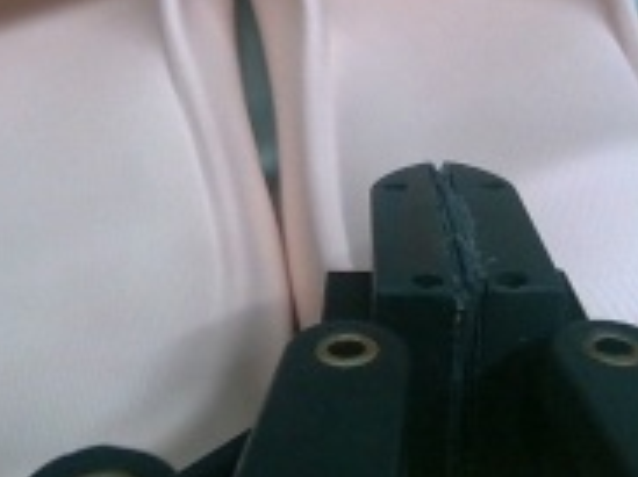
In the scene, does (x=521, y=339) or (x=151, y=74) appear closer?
(x=521, y=339)

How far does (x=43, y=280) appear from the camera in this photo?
0.504ft

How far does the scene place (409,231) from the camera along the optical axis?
0.304ft

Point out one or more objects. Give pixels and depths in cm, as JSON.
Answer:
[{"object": "smooth pale-pink slippers", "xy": [151, 137], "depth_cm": 17.2}]

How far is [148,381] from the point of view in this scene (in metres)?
0.138

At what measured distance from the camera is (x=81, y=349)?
0.468 ft

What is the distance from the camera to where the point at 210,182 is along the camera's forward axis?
0.541 ft

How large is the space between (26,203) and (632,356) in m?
0.134

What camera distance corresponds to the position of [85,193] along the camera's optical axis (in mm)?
167

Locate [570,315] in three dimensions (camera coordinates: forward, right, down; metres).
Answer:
(0.081, 0.027, 0.008)

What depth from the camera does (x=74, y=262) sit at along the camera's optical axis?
157 mm

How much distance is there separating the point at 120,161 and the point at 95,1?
0.178 feet

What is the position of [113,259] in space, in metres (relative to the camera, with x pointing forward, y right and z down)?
(0.157, -0.042, 0.004)

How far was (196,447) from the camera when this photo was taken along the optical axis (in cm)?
13.1

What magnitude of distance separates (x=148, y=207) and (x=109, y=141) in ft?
0.068

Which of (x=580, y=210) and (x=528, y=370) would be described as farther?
(x=580, y=210)

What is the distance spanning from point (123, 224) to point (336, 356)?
0.098 m

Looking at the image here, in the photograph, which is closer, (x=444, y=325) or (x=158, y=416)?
(x=444, y=325)
